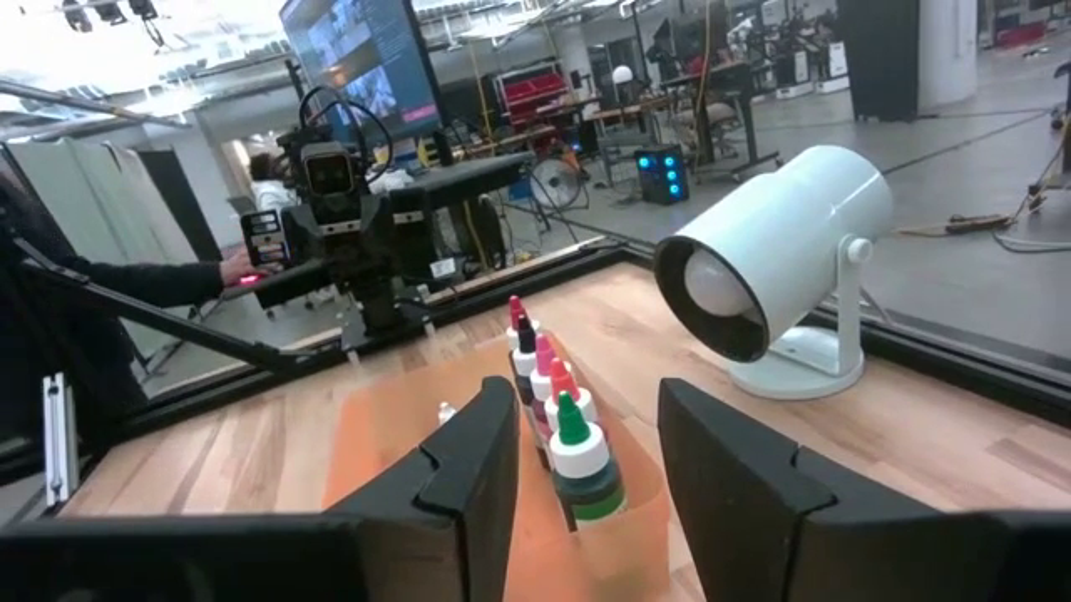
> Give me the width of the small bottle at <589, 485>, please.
0.028 meters
